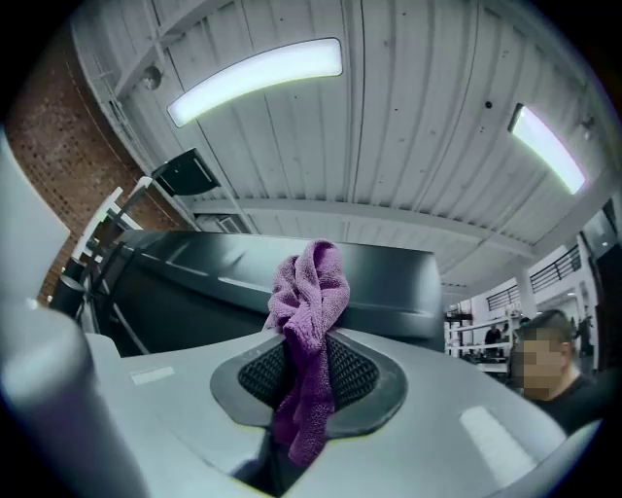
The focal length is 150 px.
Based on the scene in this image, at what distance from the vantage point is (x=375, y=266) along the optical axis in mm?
173

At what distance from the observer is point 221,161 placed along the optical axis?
1382 millimetres

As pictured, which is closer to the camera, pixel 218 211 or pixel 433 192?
pixel 433 192

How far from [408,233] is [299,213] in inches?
57.52

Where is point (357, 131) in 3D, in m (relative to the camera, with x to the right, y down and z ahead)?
(0.359, -0.932, 0.942)

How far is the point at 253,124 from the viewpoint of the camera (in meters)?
1.009

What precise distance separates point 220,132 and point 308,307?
1.782 metres

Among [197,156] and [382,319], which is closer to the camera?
[382,319]

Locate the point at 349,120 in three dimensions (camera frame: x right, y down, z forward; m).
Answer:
(0.289, -0.991, 0.883)

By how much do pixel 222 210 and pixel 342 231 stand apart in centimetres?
171.8

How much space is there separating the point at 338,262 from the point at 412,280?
0.104 m

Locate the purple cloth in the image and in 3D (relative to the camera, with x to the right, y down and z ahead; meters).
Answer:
[312, 287], at (0.001, 0.028, 0.109)

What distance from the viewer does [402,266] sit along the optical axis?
0.170 m

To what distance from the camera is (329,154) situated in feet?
3.834

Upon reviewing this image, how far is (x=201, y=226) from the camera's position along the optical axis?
2062 millimetres

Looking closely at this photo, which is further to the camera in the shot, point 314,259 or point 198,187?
point 198,187

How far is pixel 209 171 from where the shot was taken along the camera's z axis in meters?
0.272

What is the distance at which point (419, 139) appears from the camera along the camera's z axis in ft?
2.759
